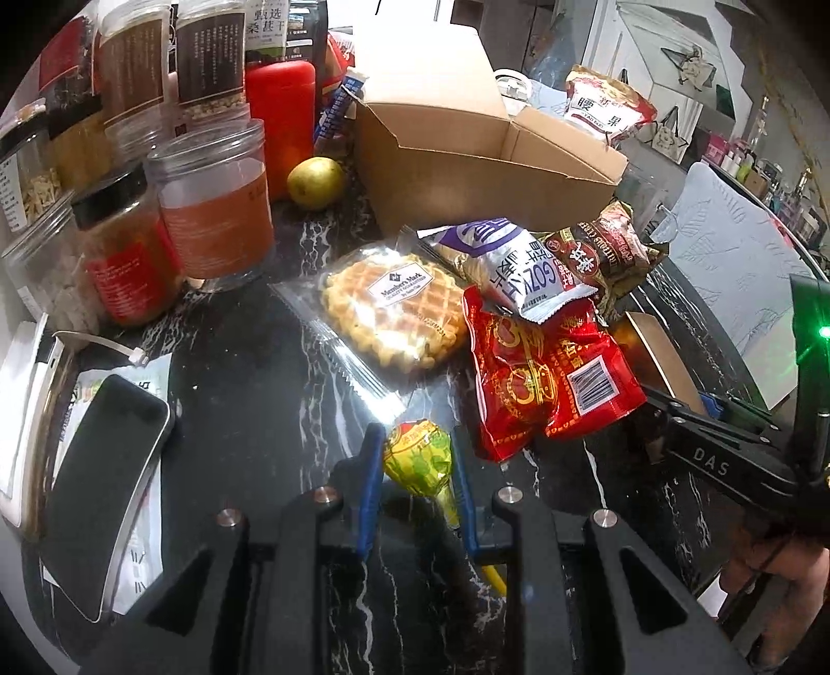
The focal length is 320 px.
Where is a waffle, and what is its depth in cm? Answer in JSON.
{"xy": [410, 334], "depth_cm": 16.7}
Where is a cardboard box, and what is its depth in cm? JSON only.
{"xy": [442, 153], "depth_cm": 19.1}
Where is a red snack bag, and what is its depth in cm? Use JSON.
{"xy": [560, 376], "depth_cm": 16.1}
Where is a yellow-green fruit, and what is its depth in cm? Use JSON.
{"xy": [318, 179], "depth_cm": 24.8}
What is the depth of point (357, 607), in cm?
10.1
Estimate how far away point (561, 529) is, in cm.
6.8
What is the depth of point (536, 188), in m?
0.228
